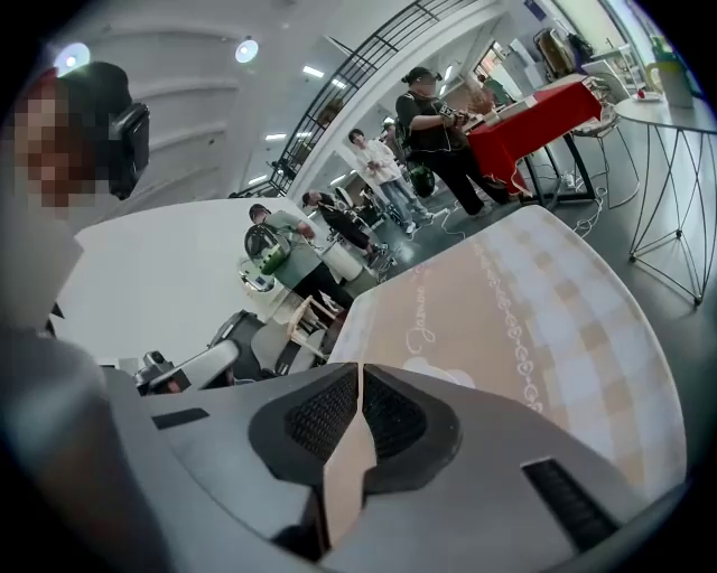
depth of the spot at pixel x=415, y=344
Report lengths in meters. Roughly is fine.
0.3 m
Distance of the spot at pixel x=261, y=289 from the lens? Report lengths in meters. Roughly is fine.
2.1 m
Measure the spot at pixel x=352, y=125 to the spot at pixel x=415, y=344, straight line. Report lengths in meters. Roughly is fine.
4.8 m
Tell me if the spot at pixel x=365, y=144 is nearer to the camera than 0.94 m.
No
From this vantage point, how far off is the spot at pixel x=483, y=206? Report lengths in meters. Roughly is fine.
1.5 m
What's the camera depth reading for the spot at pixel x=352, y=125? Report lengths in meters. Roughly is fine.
3.1 m
